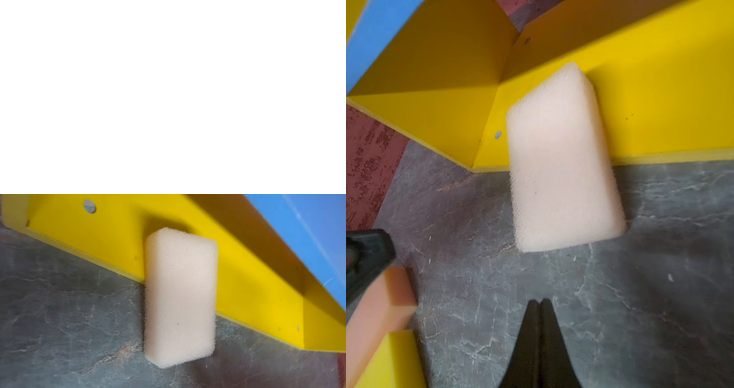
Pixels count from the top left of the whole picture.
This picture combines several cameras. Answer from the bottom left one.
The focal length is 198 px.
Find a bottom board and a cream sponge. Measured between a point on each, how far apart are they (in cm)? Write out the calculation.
Bottom board: pixel (254, 283), depth ≈ 31.4 cm
Cream sponge: pixel (181, 298), depth ≈ 17.6 cm
Gap across the image ≈ 11.7 cm
Depth gap = 31.4 - 17.6 = 13.8 cm
Straight-line distance = √(gap across the image² + depth gap²) = √(11.7² + 13.8²) = 18.1 cm
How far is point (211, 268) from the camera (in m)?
0.194
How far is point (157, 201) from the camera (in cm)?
20.4
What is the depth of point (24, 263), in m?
0.136
